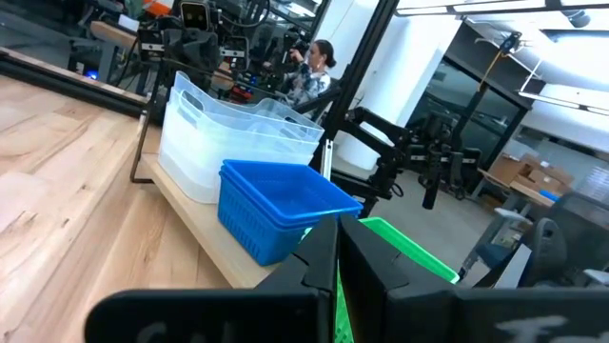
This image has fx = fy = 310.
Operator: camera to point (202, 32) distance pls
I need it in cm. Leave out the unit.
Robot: 51.1
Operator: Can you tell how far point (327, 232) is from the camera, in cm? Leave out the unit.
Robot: 8.8
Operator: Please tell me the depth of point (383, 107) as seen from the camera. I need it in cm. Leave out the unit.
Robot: 330.3
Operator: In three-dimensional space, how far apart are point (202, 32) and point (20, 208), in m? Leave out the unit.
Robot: 0.356
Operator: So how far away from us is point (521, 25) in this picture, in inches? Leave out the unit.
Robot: 133.0
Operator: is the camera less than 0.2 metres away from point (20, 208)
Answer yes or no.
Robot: No
